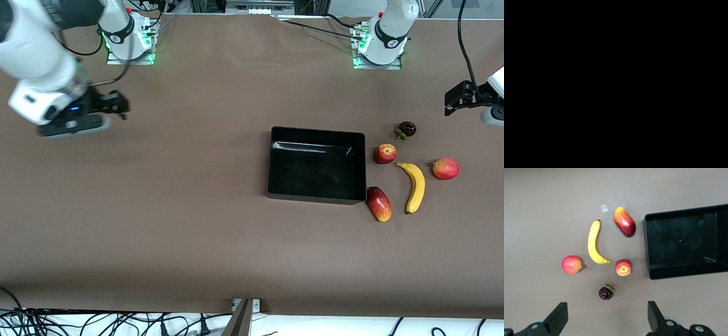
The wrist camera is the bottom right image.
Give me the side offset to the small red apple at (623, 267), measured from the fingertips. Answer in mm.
right by 35 millimetres
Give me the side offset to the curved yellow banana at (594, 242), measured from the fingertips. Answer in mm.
left by 82 millimetres
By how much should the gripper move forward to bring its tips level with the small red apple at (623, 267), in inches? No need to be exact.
15 inches
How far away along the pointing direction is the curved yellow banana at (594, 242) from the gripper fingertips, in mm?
401 millimetres
